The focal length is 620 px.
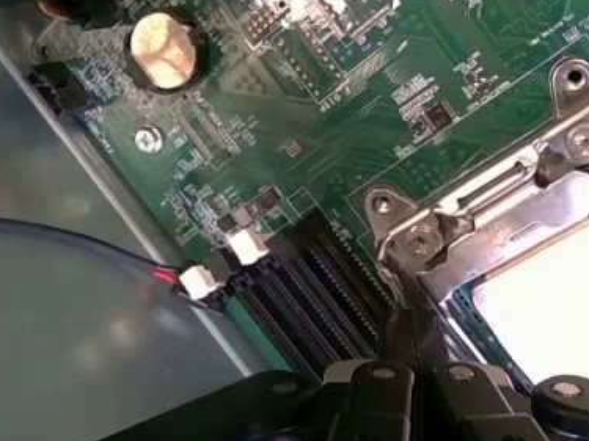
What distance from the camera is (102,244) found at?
17.3 centimetres

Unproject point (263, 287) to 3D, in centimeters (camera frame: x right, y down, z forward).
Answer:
(-0.9, 1.9, 18.0)

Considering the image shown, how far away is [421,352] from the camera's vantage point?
0.424 ft

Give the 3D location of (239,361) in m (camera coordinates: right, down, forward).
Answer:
(-0.016, 0.042, 0.192)

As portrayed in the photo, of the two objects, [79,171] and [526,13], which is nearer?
[526,13]

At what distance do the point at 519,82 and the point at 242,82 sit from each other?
71 mm

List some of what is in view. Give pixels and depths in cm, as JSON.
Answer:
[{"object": "green motherboard", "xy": [377, 19], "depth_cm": 14.4}]

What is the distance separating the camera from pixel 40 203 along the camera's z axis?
0.170 meters

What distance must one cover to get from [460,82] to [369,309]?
67 millimetres

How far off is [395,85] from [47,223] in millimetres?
97

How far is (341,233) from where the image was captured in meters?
0.170

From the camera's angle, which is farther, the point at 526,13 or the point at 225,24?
the point at 225,24

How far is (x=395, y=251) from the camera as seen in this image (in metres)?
0.160

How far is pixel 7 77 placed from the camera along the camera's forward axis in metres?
0.182

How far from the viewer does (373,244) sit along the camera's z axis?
0.547 ft

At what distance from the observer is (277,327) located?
0.184m

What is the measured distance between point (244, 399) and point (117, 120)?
10.9 cm

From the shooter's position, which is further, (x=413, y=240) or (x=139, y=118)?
(x=139, y=118)
